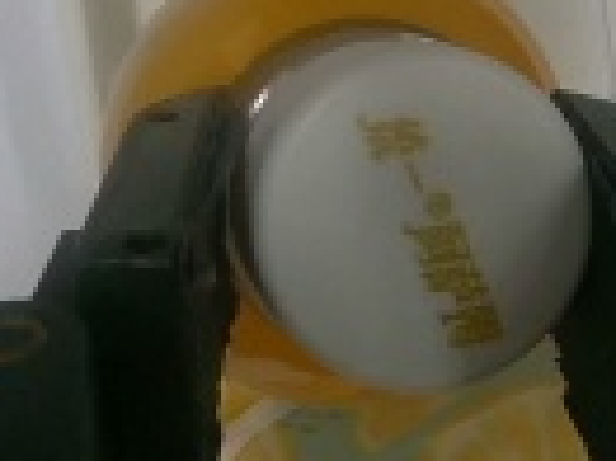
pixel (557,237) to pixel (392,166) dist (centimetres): 1.6
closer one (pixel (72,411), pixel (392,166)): pixel (72,411)
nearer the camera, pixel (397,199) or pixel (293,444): pixel (397,199)
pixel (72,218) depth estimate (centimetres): 24.6
